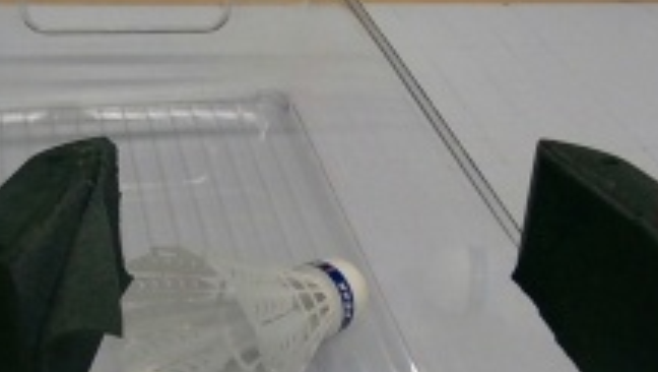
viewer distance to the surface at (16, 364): 3 inches.
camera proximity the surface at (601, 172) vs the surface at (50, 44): The surface at (601, 172).
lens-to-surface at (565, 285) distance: 4 inches.
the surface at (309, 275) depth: 8 inches.
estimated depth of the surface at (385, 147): 10 inches.
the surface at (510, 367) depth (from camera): 10 inches.
